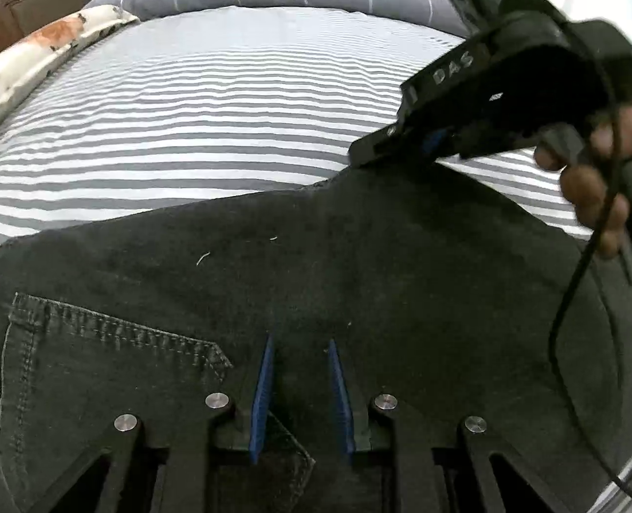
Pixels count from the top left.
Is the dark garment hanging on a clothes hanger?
No, it is laid out on the striped bedding.

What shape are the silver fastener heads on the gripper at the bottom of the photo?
Round

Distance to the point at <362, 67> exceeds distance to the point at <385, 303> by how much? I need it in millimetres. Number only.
193

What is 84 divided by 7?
84 divided by 7 is 12.

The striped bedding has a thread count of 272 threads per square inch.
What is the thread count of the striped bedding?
The striped bedding has a thread count of 272 threads per square inch.

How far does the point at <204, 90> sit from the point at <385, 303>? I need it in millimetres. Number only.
261

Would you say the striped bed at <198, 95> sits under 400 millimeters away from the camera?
yes

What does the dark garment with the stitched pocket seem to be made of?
It seems to be made of denim.

